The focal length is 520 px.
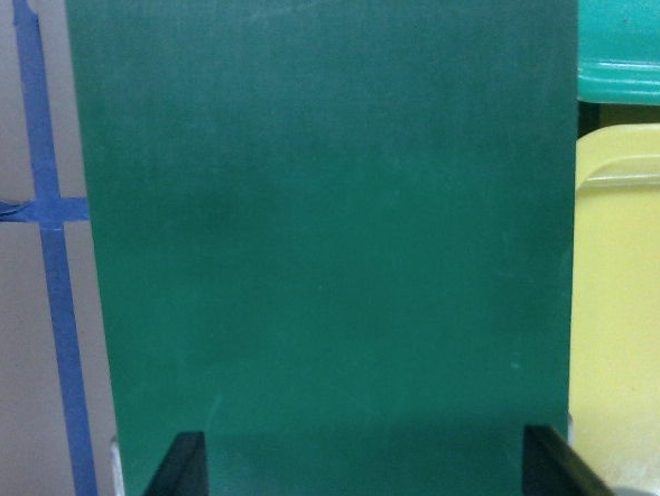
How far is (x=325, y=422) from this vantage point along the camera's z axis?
170 millimetres

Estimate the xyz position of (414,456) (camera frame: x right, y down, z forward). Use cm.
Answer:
(2.8, 7.0, 17.5)

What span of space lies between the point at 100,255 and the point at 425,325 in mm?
103

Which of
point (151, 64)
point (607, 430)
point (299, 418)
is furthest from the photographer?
point (607, 430)

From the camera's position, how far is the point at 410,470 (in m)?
0.175

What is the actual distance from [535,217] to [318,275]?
7.1cm

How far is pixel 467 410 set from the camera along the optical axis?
0.571 ft

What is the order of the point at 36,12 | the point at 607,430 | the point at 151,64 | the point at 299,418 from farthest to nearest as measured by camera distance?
the point at 607,430
the point at 36,12
the point at 299,418
the point at 151,64

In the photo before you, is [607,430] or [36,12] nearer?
[36,12]

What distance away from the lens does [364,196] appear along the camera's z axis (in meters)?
0.161

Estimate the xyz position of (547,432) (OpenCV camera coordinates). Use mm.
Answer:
(58, 49, 138)

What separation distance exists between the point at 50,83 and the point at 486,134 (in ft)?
0.570

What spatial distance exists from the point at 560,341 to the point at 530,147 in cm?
6.5

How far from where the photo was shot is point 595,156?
0.207m

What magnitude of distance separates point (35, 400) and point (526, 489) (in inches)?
8.08

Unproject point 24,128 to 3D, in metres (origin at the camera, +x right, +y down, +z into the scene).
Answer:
(-0.127, -0.049, 0.214)

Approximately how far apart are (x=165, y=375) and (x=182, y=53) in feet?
0.317

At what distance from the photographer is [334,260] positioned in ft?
0.533

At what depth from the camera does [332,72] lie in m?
0.154

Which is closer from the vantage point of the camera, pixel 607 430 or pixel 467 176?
pixel 467 176

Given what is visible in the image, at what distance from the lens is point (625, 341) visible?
0.250 meters

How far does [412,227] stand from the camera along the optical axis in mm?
163

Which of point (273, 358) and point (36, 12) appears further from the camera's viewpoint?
point (36, 12)
